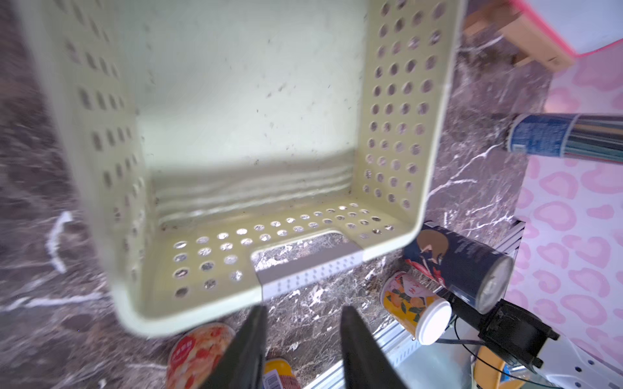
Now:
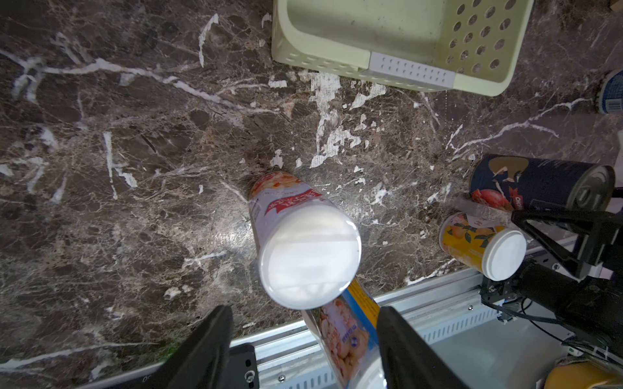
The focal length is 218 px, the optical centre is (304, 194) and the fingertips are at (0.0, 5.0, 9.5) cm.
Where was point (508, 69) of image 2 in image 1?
[418, 211]
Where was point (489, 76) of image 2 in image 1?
[402, 215]
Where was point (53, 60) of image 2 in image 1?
out of view
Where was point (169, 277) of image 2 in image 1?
out of view
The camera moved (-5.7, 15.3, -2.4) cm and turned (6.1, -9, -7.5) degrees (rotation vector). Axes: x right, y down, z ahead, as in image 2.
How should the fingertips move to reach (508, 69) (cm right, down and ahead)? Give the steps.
In image 1: (418, 211)
Lens distortion: small
Without the rotation = (418, 211) rotated by (-6.1, 9, 7.5) degrees = (463, 257)
Shift in y = 257 - 69 = 188 px
Pixels from centre = 257 - 194 = 63 px
Depth = (focal length * move down - pixels from centre * move ahead) / shift = (218 * 15.3 - 63 * (-2.4)) / 188 = (3335.4 - (-151.2)) / 188 = 3486.6 / 188 = 18.5 cm
Right of the camera ~ 17.4 cm
Down from the camera ~ -9.9 cm
From the fingertips = (right, down, depth) - fingertips = (17.4, -9.9, 18.5) - (0.0, 5.0, 9.5) = (17.4, -14.9, 9.0) cm
If I closed now, would that point be between the fingertips? no
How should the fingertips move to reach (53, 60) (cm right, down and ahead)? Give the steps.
In image 1: out of view, so can't triangulate
Estimated depth ~ 16.4 cm
Right of the camera ~ -18.9 cm
Down from the camera ~ -9.5 cm
From the fingertips = (right, down, depth) - fingertips = (-18.9, -9.5, 16.4) - (0.0, 5.0, 9.5) = (-18.9, -14.5, 6.9) cm
If I closed now, would that point be between the fingertips? no
